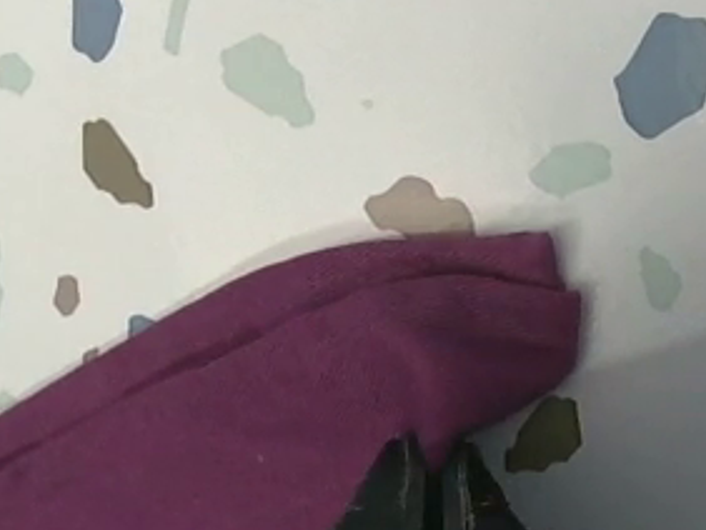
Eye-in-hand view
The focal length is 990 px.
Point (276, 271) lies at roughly 15.8 centimetres from the camera.
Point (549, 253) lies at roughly 13.5 centimetres from the camera.
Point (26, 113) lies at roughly 18.9 centimetres from the camera.
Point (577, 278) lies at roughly 13.5 centimetres from the camera.
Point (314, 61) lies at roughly 15.4 centimetres from the camera.
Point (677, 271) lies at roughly 12.8 centimetres from the camera.
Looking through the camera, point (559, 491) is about 14.1 centimetres away.
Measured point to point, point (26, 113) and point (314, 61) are 6.4 centimetres apart.
